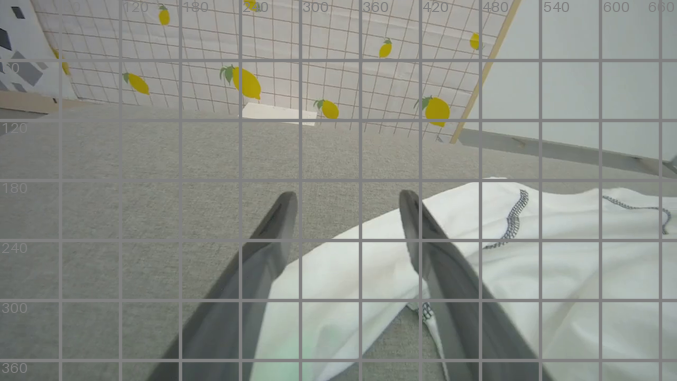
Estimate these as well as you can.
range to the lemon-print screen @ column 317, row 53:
714 mm
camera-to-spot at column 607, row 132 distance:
1035 mm
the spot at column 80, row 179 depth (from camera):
202 mm
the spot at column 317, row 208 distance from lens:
204 mm
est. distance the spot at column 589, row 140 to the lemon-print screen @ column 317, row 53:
1198 mm
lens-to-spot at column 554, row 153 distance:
1117 mm
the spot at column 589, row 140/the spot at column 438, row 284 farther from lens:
the spot at column 589, row 140
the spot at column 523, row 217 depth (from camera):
210 mm
